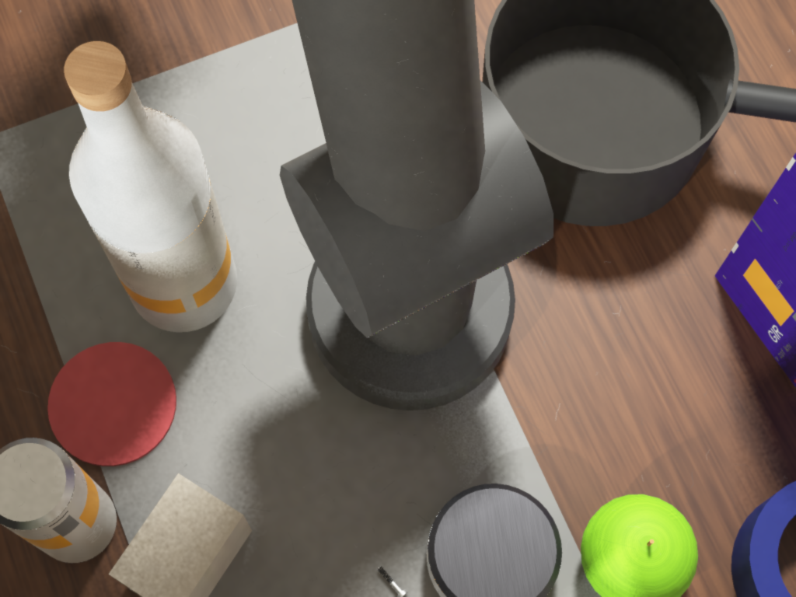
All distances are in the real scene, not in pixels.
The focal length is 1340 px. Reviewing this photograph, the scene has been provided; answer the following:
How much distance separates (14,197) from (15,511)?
0.946ft

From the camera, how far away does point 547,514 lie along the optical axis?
85.5 centimetres

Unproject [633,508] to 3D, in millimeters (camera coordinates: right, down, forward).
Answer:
(145, 130, 829)

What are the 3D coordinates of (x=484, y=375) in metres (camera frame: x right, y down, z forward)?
(0.058, 0.052, 0.903)

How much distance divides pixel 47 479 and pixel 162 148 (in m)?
0.199

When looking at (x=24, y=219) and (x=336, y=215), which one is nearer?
(x=336, y=215)

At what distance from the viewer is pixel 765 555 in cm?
83.5

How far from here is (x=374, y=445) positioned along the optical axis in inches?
35.54

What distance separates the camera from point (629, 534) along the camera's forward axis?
2.686 ft

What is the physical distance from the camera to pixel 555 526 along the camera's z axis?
85.3 centimetres

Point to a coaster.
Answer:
(112, 404)

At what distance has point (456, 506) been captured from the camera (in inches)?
33.63

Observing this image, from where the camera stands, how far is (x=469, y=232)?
0.715 meters

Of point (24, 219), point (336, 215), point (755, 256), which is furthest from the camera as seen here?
point (24, 219)

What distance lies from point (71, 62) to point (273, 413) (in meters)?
0.326

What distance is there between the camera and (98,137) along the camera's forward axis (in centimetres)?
69.9

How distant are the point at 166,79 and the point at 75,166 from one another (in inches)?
10.20

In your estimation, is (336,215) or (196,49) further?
(196,49)
